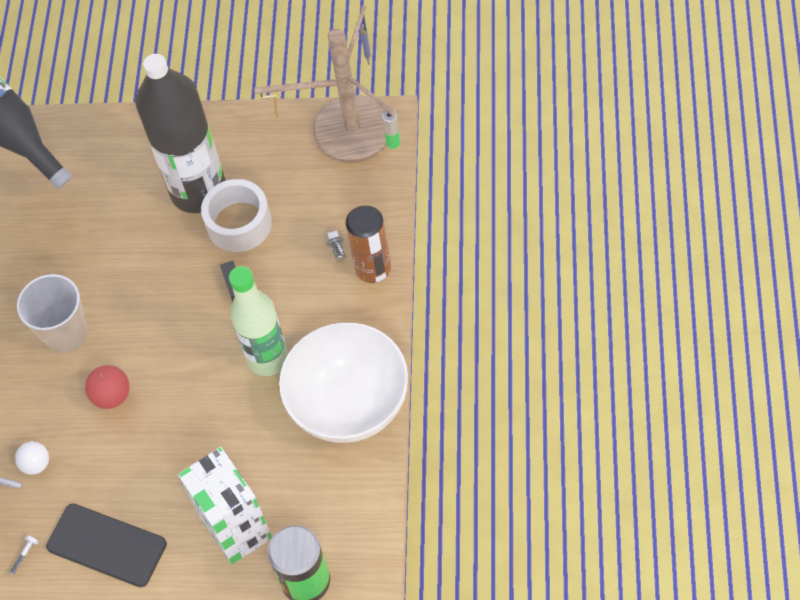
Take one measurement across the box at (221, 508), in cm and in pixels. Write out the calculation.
Actual size ~ 7.3 cm
Opposite edges: (202, 521), (250, 489)
Size in the image = sqrt((250 - 202)**2 + (521 - 489)**2) = 58 px
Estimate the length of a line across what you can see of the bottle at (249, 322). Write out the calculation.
Actual size ~ 5.7 cm
Opposite edges: (235, 327), (276, 314)
Size in the image = sqrt((276 - 235)**2 + (327 - 314)**2) = 43 px
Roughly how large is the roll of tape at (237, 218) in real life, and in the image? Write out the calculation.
Actual size ~ 10.8 cm
Opposite edges: (225, 181), (248, 249)
Size in the image = sqrt((248 - 225)**2 + (249 - 181)**2) = 72 px
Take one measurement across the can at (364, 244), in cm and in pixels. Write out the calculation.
Actual size ~ 5.2 cm
Opposite edges: (350, 247), (386, 240)
Size in the image = sqrt((386 - 350)**2 + (247 - 240)**2) = 37 px
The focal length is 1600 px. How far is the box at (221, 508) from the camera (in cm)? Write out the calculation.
Distance = focal length * actual size / size in the image = 1600 * 7.3 / 58 = 201.4 cm
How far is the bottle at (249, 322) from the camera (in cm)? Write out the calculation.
Distance = focal length * actual size / size in the image = 1600 * 5.7 / 43 = 212.1 cm
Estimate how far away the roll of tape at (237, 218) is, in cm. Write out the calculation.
Distance = focal length * actual size / size in the image = 1600 * 10.8 / 72 = 240.0 cm
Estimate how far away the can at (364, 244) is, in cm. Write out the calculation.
Distance = focal length * actual size / size in the image = 1600 * 5.2 / 37 = 224.9 cm
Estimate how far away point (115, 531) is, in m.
2.159
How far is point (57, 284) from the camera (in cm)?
227.3
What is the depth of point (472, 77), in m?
3.238
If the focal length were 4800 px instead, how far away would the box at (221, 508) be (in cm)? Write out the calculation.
Distance = focal length * actual size / size in the image = 4800 * 7.3 / 58 = 604.1 cm
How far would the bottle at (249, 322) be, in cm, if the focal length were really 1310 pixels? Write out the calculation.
Distance = focal length * actual size / size in the image = 1310 * 5.7 / 43 = 173.7 cm
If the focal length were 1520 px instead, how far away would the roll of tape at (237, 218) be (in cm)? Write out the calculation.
Distance = focal length * actual size / size in the image = 1520 * 10.8 / 72 = 228.0 cm
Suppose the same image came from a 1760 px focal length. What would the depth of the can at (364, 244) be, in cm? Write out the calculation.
Distance = focal length * actual size / size in the image = 1760 * 5.2 / 37 = 247.4 cm
